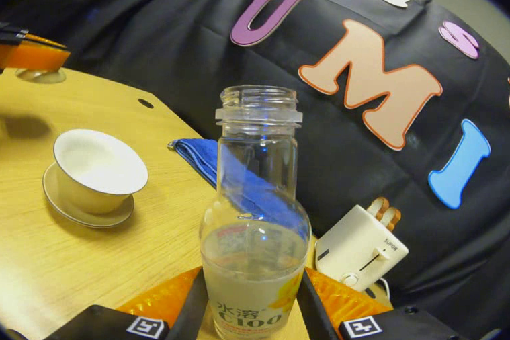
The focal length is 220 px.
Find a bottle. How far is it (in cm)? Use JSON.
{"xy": [256, 229], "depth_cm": 9.6}
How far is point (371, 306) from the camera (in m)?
0.080
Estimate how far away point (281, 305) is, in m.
0.105
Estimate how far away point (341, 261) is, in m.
0.325
